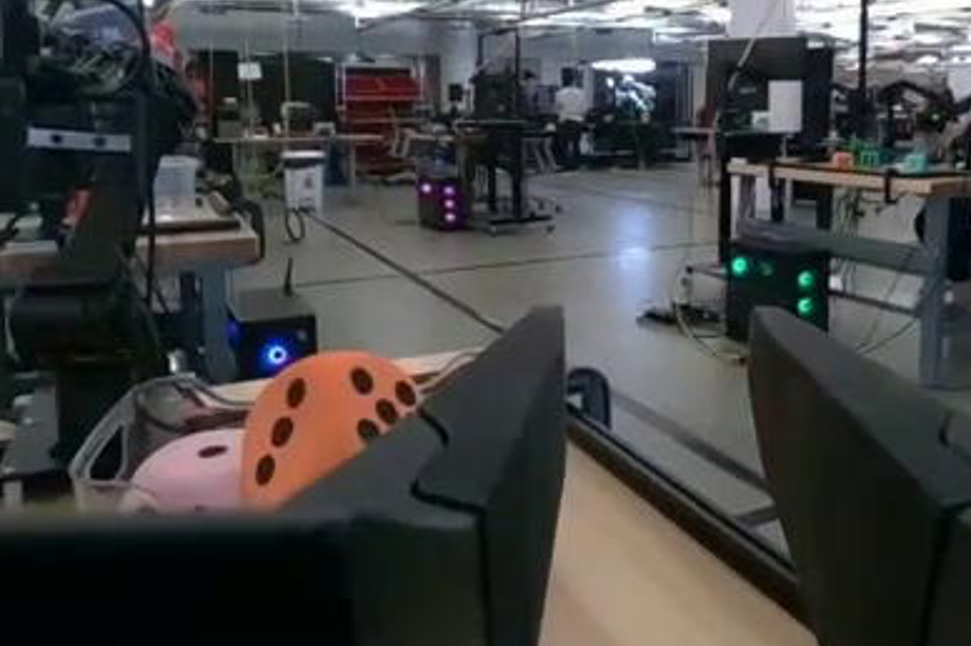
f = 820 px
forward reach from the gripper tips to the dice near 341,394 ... 0.29 m
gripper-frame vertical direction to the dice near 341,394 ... down
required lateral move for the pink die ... left
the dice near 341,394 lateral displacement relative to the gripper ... left: 0.15 m
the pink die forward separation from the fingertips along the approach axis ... 0.27 m
